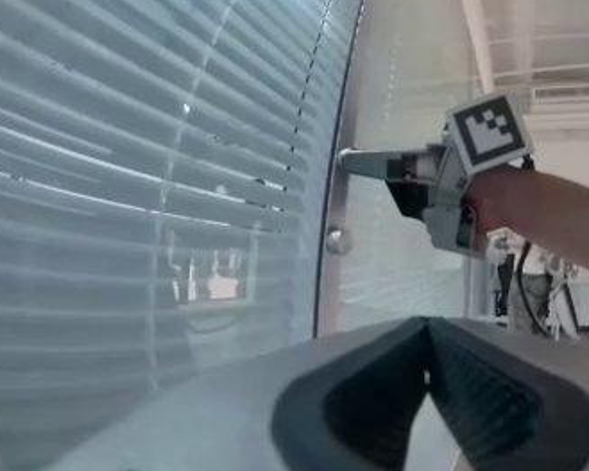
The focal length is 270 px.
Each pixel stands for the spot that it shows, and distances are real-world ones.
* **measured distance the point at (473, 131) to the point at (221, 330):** 10.5 in.
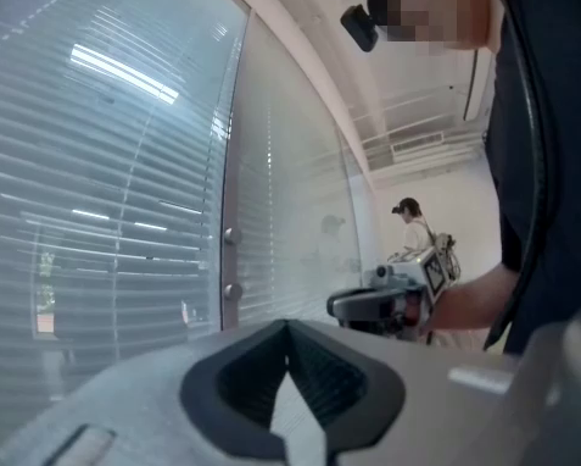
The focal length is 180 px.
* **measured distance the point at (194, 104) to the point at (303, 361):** 16.1 in.
